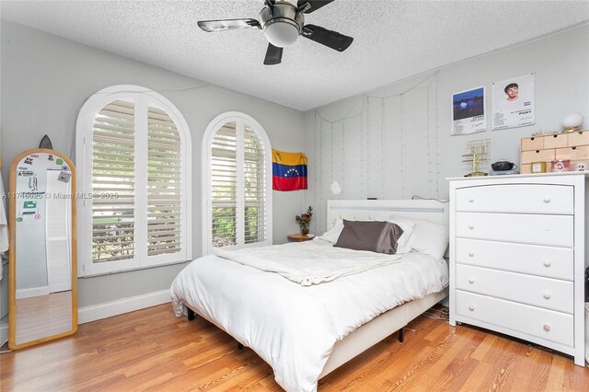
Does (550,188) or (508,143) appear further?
(508,143)

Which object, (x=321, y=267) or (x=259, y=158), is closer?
(x=321, y=267)

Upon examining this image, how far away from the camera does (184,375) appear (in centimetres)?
186

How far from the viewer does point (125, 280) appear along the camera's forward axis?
2.96 meters

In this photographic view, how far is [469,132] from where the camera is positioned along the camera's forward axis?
118 inches

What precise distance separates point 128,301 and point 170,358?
1.22 m

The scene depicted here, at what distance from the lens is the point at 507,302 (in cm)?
229

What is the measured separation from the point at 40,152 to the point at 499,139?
431 cm

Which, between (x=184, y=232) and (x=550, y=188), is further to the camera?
(x=184, y=232)

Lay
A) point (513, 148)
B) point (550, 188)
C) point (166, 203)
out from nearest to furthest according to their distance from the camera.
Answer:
point (550, 188) → point (513, 148) → point (166, 203)

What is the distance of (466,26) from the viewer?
244cm

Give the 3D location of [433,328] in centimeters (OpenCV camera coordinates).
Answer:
(126, 121, 254)

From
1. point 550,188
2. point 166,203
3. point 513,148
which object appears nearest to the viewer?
point 550,188

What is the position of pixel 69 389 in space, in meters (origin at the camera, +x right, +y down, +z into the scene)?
(-1.39, 1.20, 1.72)

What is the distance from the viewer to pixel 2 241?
2201mm

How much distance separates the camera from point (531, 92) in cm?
264

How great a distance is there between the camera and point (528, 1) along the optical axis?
7.01 ft

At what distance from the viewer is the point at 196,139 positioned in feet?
11.5

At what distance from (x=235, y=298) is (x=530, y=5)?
317 cm

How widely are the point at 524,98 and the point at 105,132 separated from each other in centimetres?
413

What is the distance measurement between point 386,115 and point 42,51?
12.2 ft

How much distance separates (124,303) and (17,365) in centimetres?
95

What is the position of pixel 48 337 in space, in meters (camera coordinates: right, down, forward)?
(-2.07, 1.19, 2.34)
